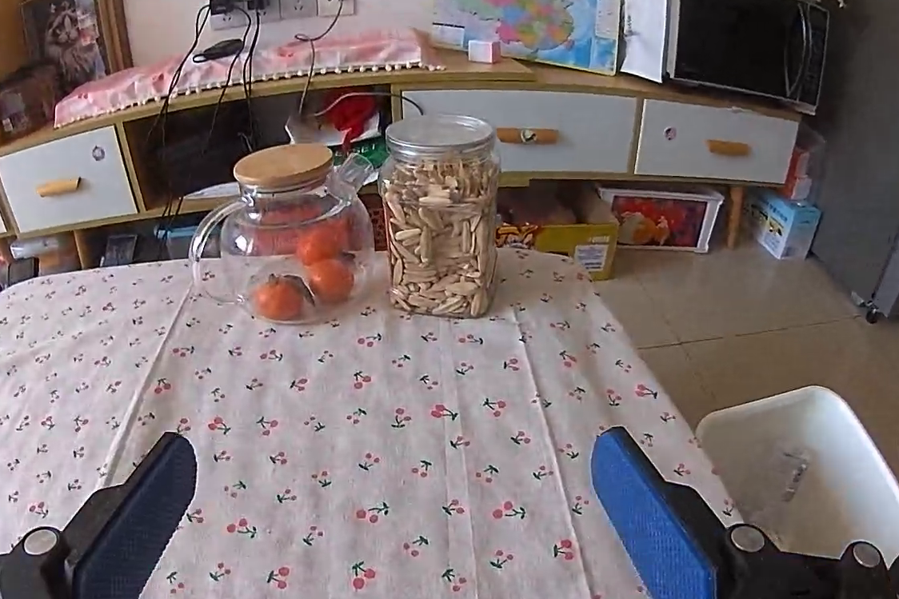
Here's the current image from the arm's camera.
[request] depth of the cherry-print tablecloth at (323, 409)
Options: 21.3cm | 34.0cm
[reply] 34.0cm
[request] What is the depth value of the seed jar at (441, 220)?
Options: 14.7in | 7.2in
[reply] 14.7in
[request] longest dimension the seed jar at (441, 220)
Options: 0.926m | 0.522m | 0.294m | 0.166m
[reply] 0.166m
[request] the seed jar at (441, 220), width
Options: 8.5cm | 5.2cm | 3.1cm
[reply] 8.5cm
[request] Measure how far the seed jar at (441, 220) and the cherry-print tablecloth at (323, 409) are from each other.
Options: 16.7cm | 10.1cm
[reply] 16.7cm
